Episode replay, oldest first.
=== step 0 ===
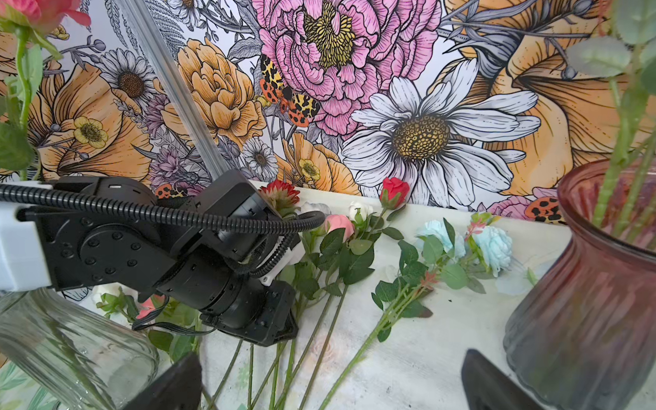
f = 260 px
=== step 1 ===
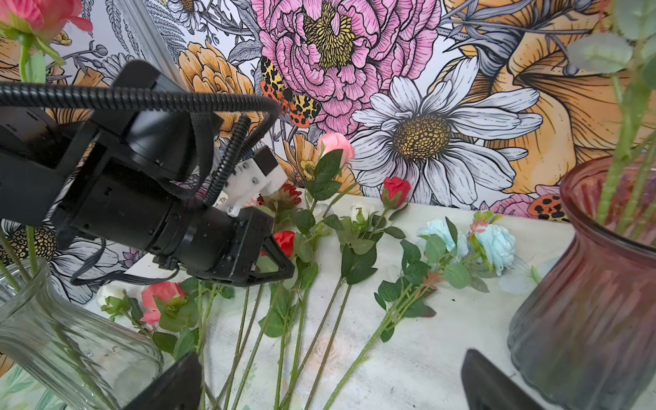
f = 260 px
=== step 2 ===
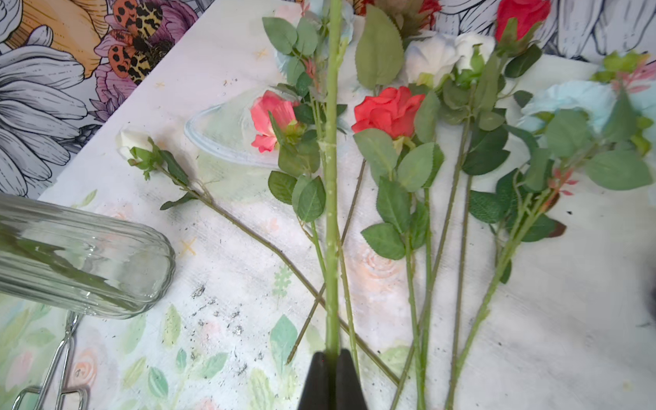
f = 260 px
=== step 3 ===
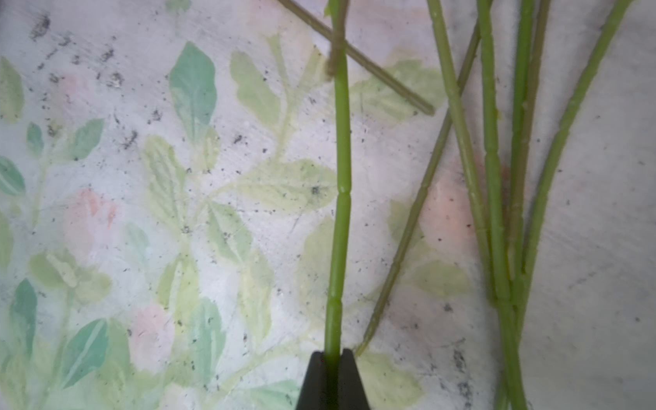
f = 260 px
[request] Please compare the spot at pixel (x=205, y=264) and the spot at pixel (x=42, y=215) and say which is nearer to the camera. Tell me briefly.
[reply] The spot at pixel (x=205, y=264) is closer to the camera.
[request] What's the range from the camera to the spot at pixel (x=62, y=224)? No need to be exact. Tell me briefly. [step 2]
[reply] Roughly 23 centimetres from the viewpoint.
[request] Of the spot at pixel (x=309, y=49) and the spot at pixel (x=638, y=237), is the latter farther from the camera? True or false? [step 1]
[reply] false
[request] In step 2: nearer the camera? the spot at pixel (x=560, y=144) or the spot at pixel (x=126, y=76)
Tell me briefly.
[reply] The spot at pixel (x=560, y=144) is nearer the lens.
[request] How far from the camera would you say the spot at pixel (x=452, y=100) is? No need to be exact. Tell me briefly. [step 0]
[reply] Estimated at 42 centimetres.
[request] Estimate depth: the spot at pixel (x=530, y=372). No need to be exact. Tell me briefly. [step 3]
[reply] About 12 centimetres from the camera.
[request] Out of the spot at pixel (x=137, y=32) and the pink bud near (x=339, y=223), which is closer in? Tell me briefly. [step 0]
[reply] Going with the pink bud near (x=339, y=223).
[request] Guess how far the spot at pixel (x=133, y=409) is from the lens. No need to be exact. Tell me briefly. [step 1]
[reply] Approximately 7 centimetres.
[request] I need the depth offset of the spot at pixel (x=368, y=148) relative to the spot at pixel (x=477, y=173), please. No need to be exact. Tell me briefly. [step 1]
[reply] by 8 centimetres
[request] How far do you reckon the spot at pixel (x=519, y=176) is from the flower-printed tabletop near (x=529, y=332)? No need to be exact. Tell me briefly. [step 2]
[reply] I get 14 centimetres.
